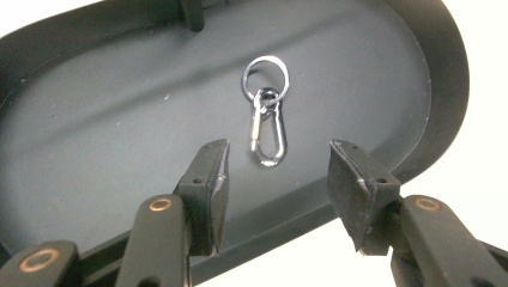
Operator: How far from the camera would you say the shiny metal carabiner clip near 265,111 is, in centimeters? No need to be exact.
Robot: Around 17 centimeters.
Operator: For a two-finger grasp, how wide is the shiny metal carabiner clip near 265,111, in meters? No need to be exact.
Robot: Close to 0.02 meters.
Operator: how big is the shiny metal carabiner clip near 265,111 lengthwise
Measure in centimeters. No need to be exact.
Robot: 5 centimeters or so.
